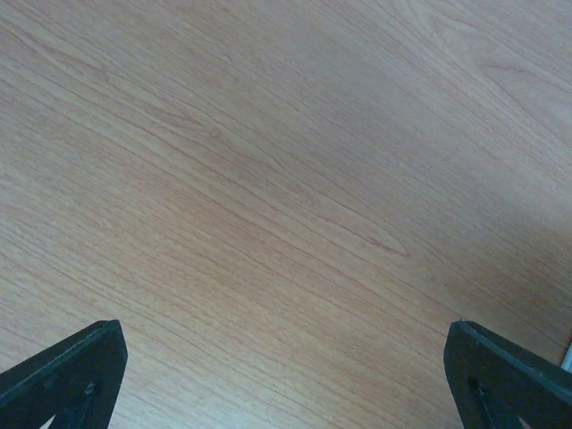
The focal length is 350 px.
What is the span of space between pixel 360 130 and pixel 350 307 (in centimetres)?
12.0

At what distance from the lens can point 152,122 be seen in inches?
8.36

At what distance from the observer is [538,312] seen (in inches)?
9.84

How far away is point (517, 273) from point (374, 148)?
0.139m

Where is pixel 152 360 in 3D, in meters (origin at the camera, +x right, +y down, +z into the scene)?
(-0.072, 0.080, 0.192)

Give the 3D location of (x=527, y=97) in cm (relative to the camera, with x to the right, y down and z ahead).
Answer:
(19.8, -9.6, 28.0)

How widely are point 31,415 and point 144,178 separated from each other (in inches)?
6.29

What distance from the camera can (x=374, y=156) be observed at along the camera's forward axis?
0.242 meters

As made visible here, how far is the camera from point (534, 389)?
0.062 metres

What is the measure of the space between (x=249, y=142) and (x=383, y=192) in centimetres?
9.7

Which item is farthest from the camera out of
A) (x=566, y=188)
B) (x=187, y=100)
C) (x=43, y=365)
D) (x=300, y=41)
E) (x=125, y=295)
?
(x=566, y=188)

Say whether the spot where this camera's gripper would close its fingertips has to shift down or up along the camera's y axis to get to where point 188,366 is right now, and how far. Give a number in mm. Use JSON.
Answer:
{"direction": "down", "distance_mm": 50}

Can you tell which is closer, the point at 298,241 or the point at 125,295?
the point at 125,295

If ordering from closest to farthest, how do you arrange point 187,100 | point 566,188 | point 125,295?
point 125,295 < point 187,100 < point 566,188

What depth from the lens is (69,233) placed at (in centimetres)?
19.3

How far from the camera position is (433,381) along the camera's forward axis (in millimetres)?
225

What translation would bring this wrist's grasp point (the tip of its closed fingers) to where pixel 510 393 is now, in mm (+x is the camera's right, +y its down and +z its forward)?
(44, 0, -27)

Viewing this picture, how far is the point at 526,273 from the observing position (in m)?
0.253

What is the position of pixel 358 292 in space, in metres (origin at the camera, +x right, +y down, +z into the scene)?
(0.049, 0.049, 0.224)

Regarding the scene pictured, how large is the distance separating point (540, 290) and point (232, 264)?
22.4 centimetres

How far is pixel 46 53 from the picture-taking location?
205 mm

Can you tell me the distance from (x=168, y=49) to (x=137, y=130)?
2.30 inches

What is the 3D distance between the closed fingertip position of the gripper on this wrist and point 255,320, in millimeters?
116

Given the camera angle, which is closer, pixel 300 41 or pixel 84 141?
pixel 84 141

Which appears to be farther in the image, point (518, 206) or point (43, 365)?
point (518, 206)

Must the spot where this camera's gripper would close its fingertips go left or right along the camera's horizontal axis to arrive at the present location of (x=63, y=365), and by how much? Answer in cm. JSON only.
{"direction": "left", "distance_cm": 4.5}

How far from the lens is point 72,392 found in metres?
0.074
